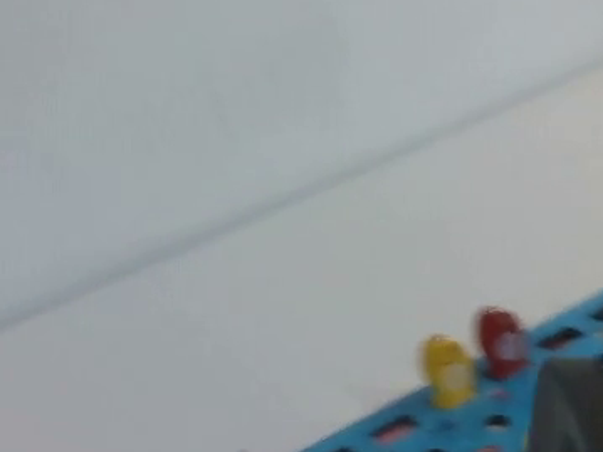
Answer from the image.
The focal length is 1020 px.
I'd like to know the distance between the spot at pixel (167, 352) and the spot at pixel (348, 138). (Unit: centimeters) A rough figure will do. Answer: Roughly 28 cm in a straight line.
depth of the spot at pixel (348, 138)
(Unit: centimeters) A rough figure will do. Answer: Approximately 85 cm.
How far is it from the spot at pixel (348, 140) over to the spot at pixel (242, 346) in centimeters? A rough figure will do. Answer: ~27 cm
